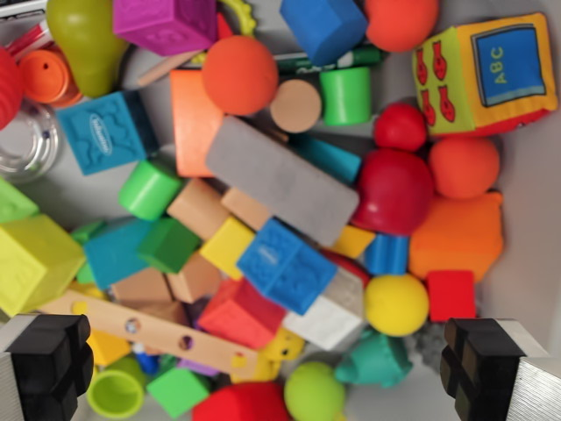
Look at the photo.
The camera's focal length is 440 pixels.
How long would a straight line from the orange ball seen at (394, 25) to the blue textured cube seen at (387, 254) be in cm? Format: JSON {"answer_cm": 19.5}
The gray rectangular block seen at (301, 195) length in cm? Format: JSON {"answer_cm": 12.6}
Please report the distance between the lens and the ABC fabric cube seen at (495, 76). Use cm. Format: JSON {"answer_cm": 32.8}
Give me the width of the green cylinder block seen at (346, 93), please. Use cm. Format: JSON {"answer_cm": 3.9}
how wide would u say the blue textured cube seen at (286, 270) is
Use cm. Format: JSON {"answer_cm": 7.2}
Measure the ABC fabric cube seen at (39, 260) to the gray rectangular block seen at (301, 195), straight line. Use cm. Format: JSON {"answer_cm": 20.6}
